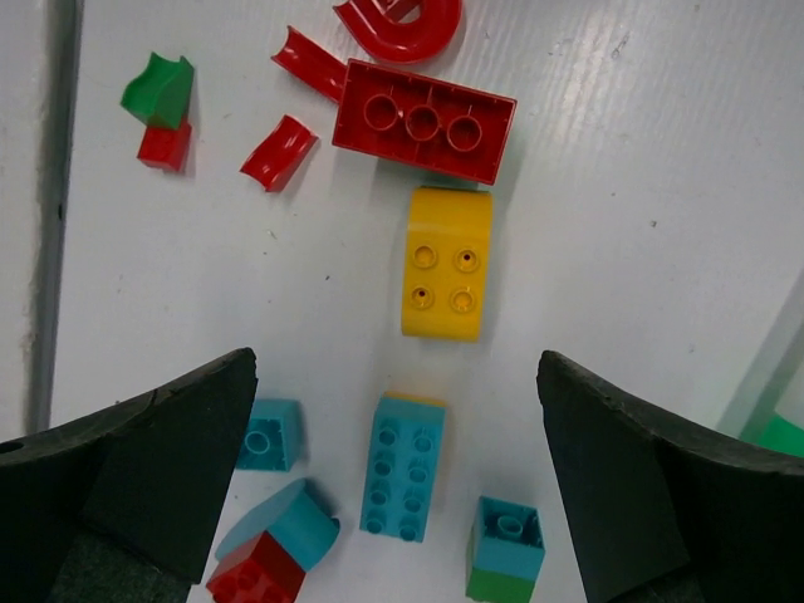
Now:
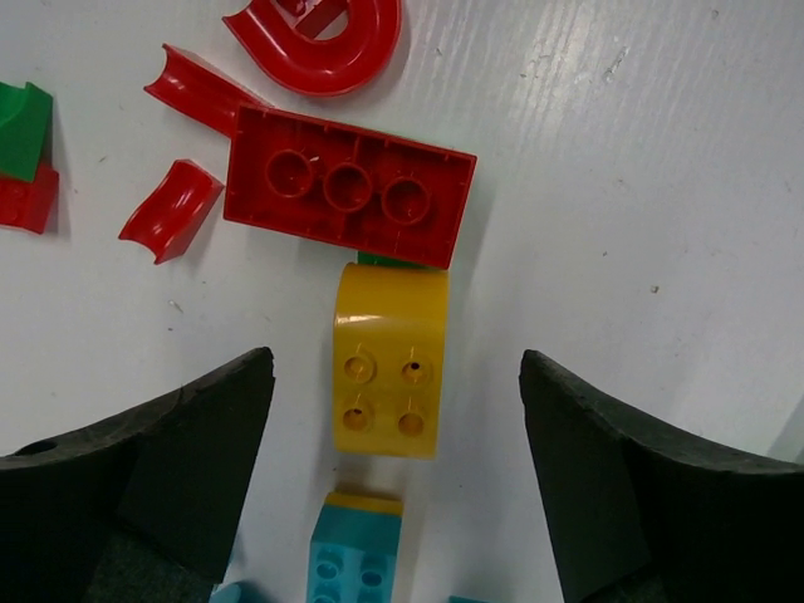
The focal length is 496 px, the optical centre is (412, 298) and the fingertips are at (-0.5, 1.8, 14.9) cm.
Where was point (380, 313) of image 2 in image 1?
[441, 220]
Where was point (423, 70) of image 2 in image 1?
[475, 49]
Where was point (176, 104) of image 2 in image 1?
[292, 70]
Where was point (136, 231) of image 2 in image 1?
[251, 168]
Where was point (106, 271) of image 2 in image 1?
[219, 204]
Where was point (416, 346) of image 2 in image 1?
[468, 240]
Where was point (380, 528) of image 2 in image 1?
[429, 412]
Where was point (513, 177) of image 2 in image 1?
[542, 131]
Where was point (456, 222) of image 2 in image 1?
[501, 149]
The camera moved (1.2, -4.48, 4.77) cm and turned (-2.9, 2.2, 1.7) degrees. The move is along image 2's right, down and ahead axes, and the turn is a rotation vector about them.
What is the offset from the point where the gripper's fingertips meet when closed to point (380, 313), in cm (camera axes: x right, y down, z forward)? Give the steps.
In image 1: (441, 220)
Lens distortion: small
Corrected for the turn = (441, 220) rotated by (2.9, -2.2, -1.7) degrees = (419, 194)
Shift in y = 194 - 313 = -119 px
Pixels from centre = 194 - 298 = -104 px
Depth = (focal length * move down - pixels from centre * move ahead) / shift = (496 * (-4.48) - (-104) * 4.77) / (-119) = (-2222.08 - (-496.08)) / (-119) = -1726 / (-119) = 14.5 cm
Right of the camera = (x - centre x) * depth / focal length = (380 - 412) * 14.5 / 496 = -0.9 cm
Down from the camera = (y - centre y) * depth / focal length = (313 - 298) * 14.5 / 496 = 0.4 cm
From the fingertips = (right, down, depth) - fingertips = (-0.9, 0.4, 14.5) - (-0.5, 1.8, 14.9) = (-0.4, -1.4, -0.4) cm
Is that point where the fingertips would close? maybe
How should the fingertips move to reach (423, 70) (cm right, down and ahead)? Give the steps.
In image 1: (475, 49)
Lens distortion: small
Corrected for the turn = (475, 49) rotated by (2.9, -2.2, -1.7) degrees = (449, 16)
Shift in y = 16 - 70 = -54 px
Pixels from centre = 16 - 298 = -282 px
Depth = (focal length * move down - pixels from centre * move ahead) / shift = (496 * (-4.48) - (-282) * 4.77) / (-54) = (-2222.08 - (-1345.14)) / (-54) = -876.94 / (-54) = 16.2 cm
Right of the camera = (x - centre x) * depth / focal length = (423 - 412) * 16.2 / 496 = 0.4 cm
Down from the camera = (y - centre y) * depth / focal length = (70 - 298) * 16.2 / 496 = -7.4 cm
From the fingertips = (right, down, depth) - fingertips = (0.4, -7.4, 16.2) - (-0.5, 1.8, 14.9) = (0.9, -9.2, 1.3) cm
Is that point where the fingertips would close? no
